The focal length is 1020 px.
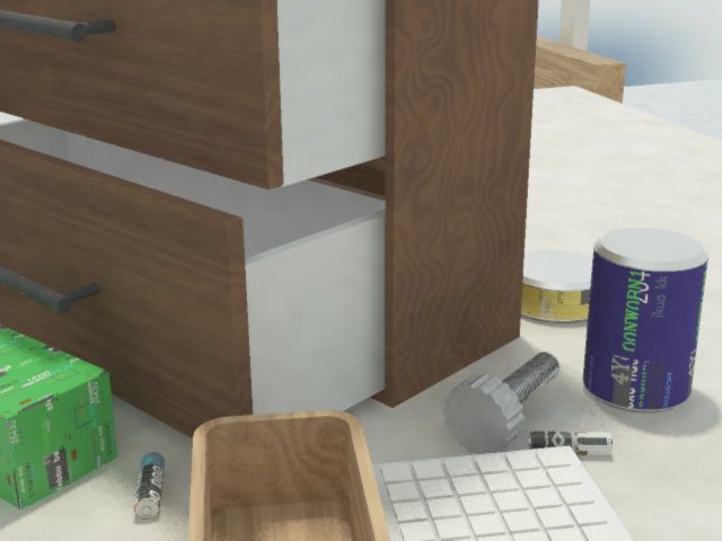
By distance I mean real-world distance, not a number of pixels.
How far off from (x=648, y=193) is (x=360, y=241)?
59.6 centimetres

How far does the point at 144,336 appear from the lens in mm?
649

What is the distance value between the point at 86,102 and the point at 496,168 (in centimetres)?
28.4

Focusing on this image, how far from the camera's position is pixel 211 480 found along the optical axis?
56.9cm

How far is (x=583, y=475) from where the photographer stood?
1.954 feet

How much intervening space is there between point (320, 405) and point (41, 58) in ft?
1.004

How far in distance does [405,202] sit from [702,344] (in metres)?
0.289

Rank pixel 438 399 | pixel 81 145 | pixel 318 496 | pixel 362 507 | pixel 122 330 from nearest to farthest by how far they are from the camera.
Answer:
pixel 362 507 → pixel 318 496 → pixel 122 330 → pixel 438 399 → pixel 81 145

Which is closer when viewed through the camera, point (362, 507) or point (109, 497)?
point (362, 507)

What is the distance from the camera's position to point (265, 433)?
57.0 centimetres

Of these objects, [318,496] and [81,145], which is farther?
[81,145]

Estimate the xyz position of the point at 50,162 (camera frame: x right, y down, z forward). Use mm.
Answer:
(-205, -71, 671)

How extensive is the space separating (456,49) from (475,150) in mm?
76

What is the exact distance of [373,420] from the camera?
0.682 meters

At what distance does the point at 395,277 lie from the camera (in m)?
0.664

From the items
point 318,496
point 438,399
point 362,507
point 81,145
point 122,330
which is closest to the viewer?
point 362,507

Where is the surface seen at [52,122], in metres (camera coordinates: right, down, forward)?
(-0.216, -0.104, 0.715)

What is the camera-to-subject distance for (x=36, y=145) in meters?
0.925

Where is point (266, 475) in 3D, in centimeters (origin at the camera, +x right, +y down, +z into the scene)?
(-5.4, 11.6, 58.1)

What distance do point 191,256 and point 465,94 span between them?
0.214 m

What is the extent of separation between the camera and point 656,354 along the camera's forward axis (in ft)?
2.194

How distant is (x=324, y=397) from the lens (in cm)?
66.2
